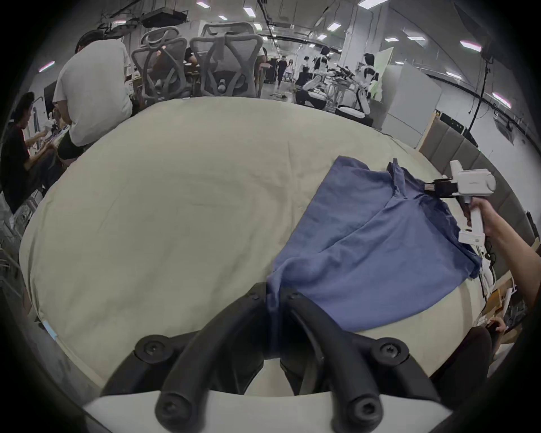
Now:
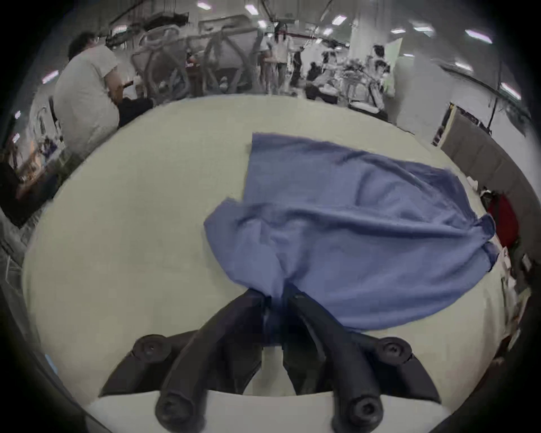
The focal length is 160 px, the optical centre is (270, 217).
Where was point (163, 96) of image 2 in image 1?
[158, 94]
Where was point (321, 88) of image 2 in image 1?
[311, 92]
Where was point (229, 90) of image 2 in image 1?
[226, 92]
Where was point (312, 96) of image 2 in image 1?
[302, 100]
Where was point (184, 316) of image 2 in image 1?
[222, 245]
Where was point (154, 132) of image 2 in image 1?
[165, 124]
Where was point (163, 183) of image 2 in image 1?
[189, 162]
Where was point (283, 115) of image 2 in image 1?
[278, 118]
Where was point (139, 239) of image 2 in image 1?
[176, 199]
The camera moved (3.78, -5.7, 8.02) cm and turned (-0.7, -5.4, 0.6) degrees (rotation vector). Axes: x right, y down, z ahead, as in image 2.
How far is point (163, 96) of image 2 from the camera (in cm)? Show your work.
Same point in image 1: (158, 94)
Lens distortion: too large to triangulate
Depth by eye ≈ 91.1 cm
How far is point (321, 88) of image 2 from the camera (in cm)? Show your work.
Same point in image 1: (311, 92)
Lens distortion: too large to triangulate
Depth by eye ≈ 252.6 cm
